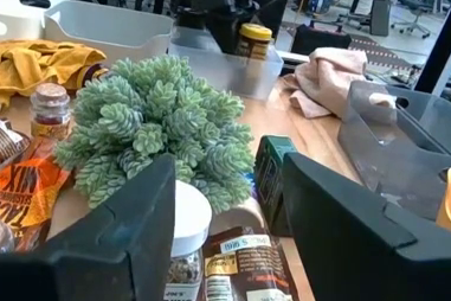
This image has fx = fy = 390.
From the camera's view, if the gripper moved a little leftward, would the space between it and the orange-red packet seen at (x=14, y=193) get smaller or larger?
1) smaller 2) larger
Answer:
1
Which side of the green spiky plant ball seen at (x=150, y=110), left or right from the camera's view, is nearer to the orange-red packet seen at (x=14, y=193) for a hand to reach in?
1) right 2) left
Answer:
2
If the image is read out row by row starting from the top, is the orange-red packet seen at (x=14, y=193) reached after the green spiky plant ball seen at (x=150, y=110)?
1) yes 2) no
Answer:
1
